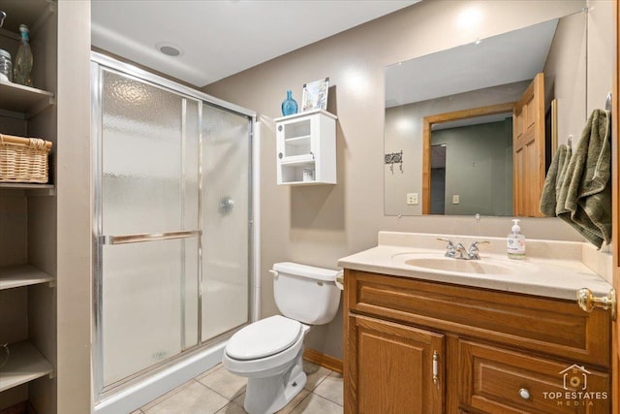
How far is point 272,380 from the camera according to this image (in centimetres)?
161

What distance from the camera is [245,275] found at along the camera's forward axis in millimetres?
2375

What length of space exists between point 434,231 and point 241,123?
1666mm

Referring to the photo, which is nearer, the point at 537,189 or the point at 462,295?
the point at 462,295

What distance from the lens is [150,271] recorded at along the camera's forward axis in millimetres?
1796

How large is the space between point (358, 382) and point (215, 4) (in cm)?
214

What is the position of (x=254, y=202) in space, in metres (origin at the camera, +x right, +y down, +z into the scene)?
(-0.47, -0.04, 2.39)

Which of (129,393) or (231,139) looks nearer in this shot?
(129,393)

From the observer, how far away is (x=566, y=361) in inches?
34.0

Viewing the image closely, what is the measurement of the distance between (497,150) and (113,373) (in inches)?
94.3

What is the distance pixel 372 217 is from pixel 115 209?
4.98ft

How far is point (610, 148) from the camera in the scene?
33.7 inches

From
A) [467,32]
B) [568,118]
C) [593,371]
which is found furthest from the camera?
[467,32]

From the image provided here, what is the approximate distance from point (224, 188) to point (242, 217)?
29 centimetres

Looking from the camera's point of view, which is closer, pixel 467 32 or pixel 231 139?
pixel 467 32

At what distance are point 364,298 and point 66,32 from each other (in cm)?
167

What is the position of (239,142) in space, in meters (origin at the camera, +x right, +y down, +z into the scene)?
(-0.57, -0.53, 2.31)

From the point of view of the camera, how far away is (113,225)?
1.60 meters

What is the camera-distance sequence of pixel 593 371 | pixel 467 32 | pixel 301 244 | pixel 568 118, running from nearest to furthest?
pixel 593 371 < pixel 568 118 < pixel 467 32 < pixel 301 244

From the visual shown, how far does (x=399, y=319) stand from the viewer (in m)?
1.15

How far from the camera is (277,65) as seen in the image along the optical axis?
2236 millimetres

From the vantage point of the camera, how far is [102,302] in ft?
5.08

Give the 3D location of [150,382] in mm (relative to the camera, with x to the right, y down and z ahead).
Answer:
(-935, 1029, 1670)
